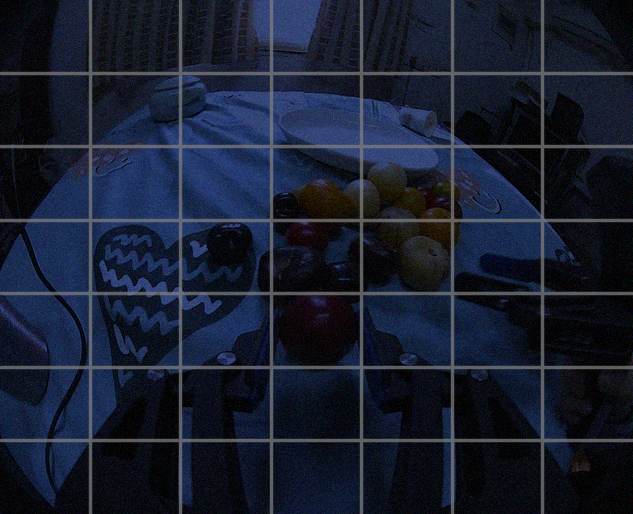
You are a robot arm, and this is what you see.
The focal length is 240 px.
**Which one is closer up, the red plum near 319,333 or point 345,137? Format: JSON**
{"answer": "red plum near 319,333"}

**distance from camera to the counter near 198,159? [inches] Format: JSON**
{"answer_in": 10.9}

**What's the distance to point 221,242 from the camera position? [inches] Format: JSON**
{"answer_in": 6.5}

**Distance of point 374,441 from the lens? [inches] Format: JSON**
{"answer_in": 4.0}

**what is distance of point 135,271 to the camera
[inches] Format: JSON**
{"answer_in": 5.8}

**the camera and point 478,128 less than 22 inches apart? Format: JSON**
{"answer": false}

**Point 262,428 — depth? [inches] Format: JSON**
{"answer_in": 4.0}

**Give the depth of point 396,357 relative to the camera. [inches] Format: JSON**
{"answer_in": 3.0}

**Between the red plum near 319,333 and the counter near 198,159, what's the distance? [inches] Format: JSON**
{"answer_in": 11.1}

